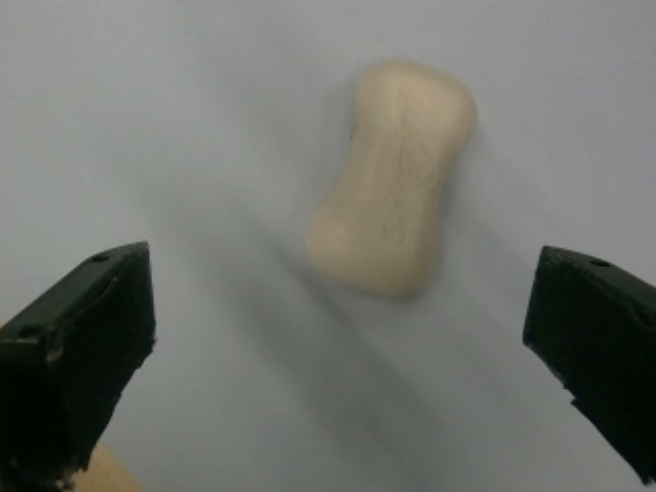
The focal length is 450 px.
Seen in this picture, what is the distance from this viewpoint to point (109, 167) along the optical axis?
0.603 feet

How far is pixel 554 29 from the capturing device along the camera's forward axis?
0.721 ft

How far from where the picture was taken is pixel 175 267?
0.18 meters

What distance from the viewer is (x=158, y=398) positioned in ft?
0.58

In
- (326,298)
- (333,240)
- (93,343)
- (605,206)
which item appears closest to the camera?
(93,343)

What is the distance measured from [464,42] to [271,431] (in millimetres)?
195

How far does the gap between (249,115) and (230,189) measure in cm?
3.4

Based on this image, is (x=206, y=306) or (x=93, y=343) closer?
(x=93, y=343)

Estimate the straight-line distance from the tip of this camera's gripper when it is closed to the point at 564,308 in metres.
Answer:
0.05

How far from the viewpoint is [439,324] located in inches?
7.69

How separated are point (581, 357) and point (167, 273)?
15.1cm

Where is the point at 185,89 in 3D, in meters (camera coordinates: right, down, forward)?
(-0.063, -0.069, 0.192)

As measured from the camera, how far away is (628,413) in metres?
0.07

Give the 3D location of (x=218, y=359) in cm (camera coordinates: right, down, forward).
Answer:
(-4.6, 4.7, 18.1)

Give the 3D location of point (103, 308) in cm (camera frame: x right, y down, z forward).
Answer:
(-3.4, 1.0, 6.5)

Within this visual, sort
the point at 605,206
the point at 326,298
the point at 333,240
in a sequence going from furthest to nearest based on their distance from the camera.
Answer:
1. the point at 605,206
2. the point at 326,298
3. the point at 333,240

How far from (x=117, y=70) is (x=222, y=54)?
0.05 m

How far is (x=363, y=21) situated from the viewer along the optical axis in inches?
8.16

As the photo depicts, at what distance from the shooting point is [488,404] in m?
0.19

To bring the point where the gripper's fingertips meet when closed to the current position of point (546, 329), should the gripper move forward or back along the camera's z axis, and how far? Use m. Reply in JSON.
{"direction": "back", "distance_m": 0.023}

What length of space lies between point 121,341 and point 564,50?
0.769ft

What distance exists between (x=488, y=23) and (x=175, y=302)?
0.632 ft

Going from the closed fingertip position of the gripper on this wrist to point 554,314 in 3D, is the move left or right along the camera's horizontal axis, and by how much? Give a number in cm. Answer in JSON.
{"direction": "right", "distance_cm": 4.2}

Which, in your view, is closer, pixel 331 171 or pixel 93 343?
pixel 93 343

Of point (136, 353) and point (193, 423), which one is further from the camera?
point (193, 423)

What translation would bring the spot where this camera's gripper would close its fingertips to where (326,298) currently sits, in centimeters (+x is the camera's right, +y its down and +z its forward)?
(-0.1, 1.6, 7.7)

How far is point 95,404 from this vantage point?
2.54 inches
